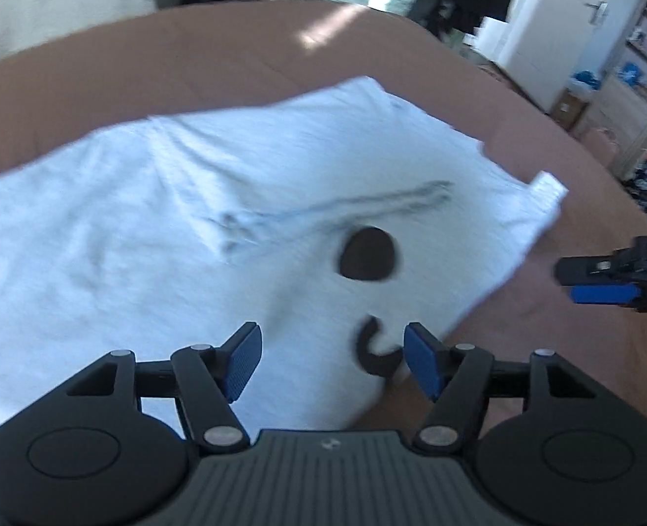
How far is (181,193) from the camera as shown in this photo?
0.721ft

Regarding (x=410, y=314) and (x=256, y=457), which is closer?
(x=256, y=457)

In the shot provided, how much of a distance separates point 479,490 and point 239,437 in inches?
1.76

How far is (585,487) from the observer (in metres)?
0.041

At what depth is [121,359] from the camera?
9.0cm

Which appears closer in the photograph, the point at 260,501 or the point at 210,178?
the point at 260,501

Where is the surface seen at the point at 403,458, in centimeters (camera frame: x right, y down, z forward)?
(1.4, 3.4, 5.6)

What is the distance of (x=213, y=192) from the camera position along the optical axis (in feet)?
0.724

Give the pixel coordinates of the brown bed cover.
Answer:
(78, 78)

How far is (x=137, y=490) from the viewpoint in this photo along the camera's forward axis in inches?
1.74

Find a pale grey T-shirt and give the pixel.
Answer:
(137,235)

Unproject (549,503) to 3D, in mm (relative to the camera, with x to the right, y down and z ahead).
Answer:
(36, 38, 40)

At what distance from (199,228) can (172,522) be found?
0.187 m

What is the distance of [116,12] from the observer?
47.1 centimetres

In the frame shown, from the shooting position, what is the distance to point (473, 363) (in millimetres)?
93

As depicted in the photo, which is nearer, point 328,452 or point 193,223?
point 328,452

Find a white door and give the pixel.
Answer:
[565,14]

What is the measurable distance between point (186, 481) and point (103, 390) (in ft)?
0.151

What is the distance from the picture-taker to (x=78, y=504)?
39 millimetres
